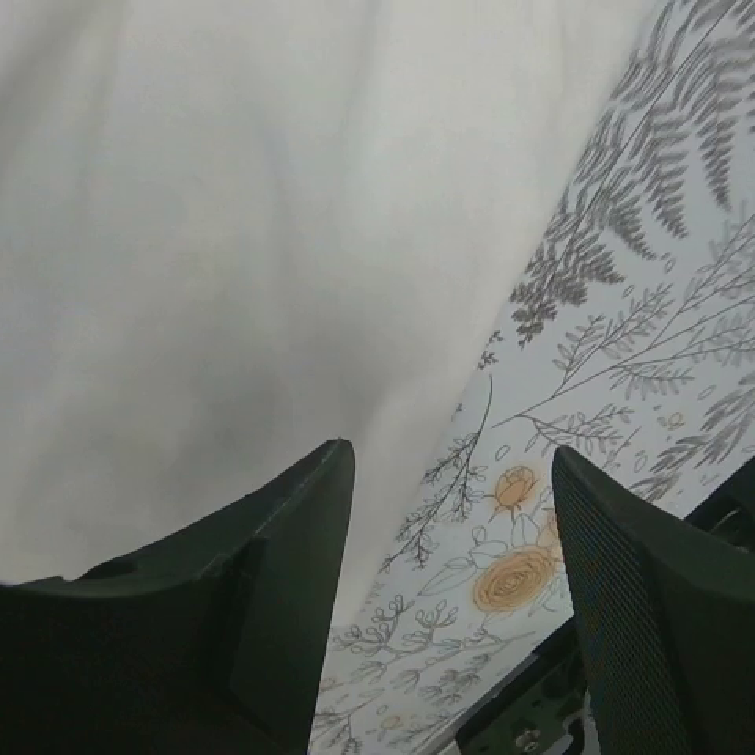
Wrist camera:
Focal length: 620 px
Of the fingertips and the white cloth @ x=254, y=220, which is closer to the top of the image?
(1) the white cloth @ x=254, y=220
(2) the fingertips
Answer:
(1)
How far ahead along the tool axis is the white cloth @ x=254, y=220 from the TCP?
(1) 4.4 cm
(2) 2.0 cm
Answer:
(1)
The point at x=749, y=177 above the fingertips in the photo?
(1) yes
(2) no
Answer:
(1)
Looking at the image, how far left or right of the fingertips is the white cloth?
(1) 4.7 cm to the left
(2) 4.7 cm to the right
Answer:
(1)
